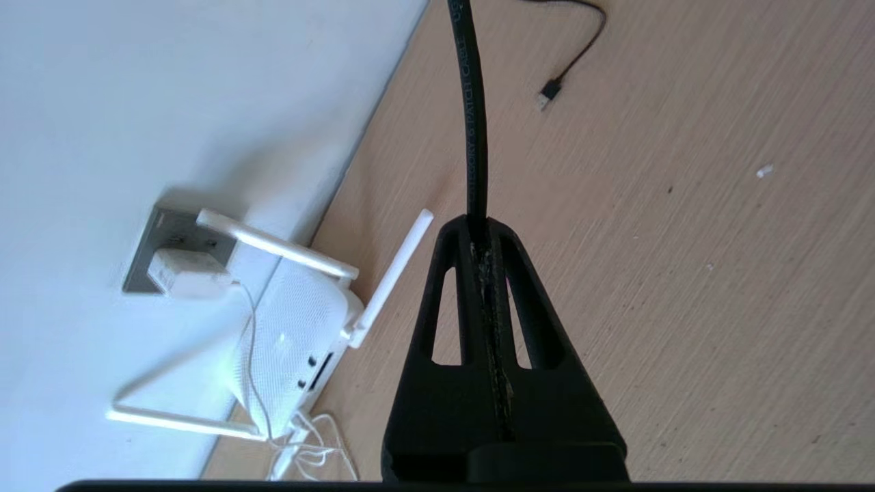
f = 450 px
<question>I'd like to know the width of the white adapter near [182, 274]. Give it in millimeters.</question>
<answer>46 millimeters.</answer>
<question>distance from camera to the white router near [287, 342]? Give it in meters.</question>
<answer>0.482 meters.</answer>
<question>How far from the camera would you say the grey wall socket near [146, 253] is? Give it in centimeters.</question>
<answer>39.1 centimeters.</answer>
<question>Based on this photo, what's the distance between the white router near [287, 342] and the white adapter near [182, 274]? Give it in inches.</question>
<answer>5.4 inches.</answer>
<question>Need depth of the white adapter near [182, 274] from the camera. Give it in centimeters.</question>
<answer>38.6 centimeters.</answer>
